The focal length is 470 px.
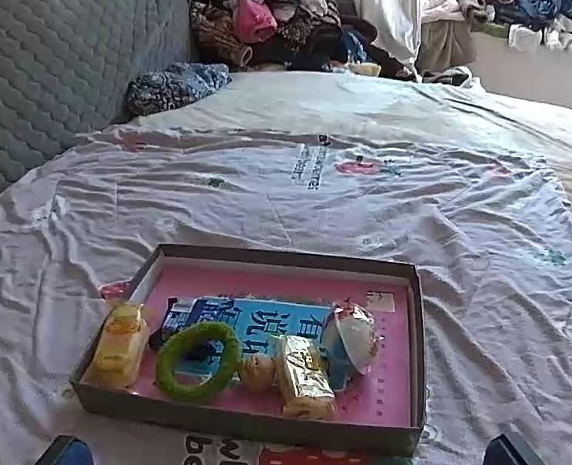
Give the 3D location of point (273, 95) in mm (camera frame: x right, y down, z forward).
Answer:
(-38, -414, 1381)

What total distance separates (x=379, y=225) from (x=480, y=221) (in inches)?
6.25

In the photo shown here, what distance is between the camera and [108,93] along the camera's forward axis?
47.90 inches

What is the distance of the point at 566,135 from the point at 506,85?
156.9 centimetres

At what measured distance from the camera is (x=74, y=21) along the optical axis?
1064 millimetres

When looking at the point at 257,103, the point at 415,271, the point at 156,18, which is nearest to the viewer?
the point at 415,271

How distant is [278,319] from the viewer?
48.1 centimetres

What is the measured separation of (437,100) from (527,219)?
79.8 cm

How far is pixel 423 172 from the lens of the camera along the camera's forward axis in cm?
80.7

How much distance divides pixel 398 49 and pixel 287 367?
223.1cm

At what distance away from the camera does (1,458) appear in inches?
12.46

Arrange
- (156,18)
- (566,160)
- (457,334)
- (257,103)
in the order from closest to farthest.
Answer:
(457,334) < (566,160) < (257,103) < (156,18)

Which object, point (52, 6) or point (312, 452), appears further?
point (52, 6)

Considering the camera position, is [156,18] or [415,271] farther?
[156,18]

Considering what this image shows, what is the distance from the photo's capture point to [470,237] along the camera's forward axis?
60.8 cm

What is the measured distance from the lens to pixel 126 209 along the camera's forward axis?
2.292 ft

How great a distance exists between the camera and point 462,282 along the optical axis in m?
0.524

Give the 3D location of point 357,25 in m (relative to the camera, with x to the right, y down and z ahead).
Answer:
(0.335, -1.014, 2.122)

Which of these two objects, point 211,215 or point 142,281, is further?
point 211,215

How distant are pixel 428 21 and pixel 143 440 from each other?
8.490 ft

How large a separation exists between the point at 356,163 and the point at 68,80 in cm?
74.7

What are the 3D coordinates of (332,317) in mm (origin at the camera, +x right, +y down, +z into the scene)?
(41, 75, 414)

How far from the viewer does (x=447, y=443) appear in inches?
13.54
